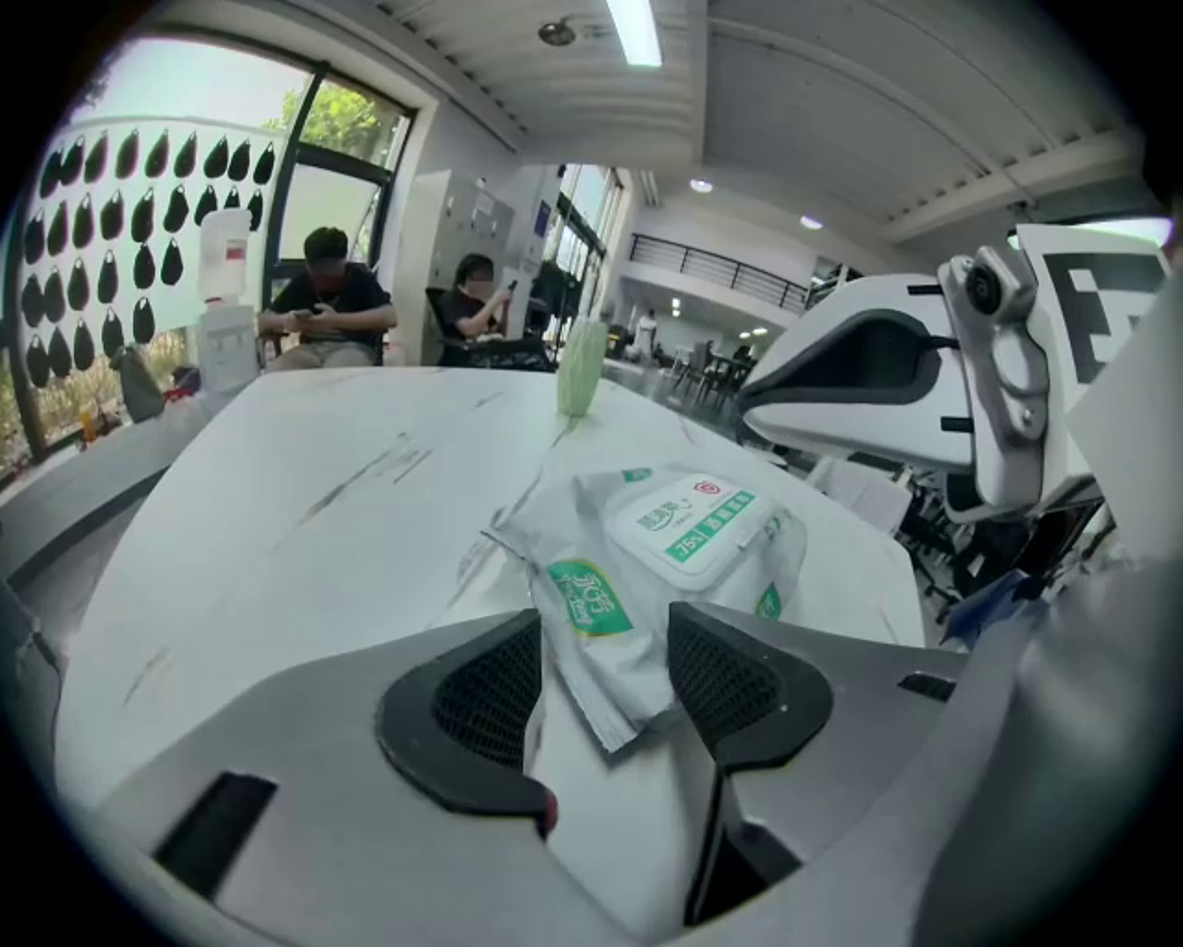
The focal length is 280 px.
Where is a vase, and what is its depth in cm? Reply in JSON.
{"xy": [583, 368], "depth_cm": 33.9}
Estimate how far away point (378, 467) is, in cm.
17.6
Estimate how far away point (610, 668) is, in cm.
8.1
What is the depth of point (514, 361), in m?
1.69
